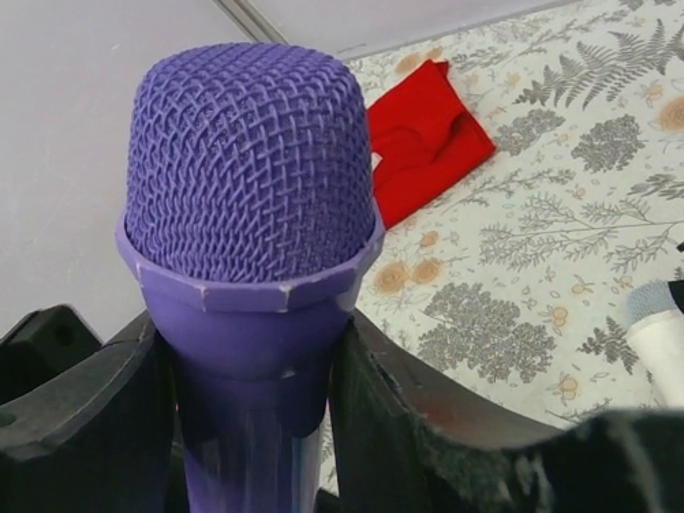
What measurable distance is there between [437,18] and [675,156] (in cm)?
41.4

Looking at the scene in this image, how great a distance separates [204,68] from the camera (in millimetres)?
94

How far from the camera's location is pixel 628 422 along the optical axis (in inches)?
1.44

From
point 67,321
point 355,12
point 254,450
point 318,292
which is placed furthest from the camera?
point 355,12

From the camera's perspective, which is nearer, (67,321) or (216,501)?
(216,501)

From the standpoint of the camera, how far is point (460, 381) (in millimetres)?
510

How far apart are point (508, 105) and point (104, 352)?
625 millimetres

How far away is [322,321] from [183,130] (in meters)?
0.041

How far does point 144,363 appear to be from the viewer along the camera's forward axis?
0.320 ft

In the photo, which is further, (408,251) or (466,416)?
(408,251)

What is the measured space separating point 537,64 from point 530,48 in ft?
0.110

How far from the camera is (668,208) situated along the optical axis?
1.599 ft

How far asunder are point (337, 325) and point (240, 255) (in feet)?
0.089

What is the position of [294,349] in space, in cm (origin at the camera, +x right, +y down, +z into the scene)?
(-0.9, 1.7, 10.7)

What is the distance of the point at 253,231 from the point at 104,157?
2.636ft

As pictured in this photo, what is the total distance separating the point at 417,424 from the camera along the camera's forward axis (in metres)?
0.072

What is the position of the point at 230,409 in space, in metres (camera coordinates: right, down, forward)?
(-0.022, 0.030, 0.114)

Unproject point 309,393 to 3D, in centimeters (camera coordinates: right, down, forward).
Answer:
(-0.7, 2.7, 11.9)

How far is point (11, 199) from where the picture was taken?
726mm

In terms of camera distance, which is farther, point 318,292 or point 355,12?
point 355,12

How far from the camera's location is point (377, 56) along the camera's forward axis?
89.1cm

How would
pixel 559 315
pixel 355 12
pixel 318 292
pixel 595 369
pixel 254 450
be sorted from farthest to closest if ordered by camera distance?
1. pixel 355 12
2. pixel 559 315
3. pixel 595 369
4. pixel 254 450
5. pixel 318 292

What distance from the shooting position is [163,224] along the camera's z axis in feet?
0.308
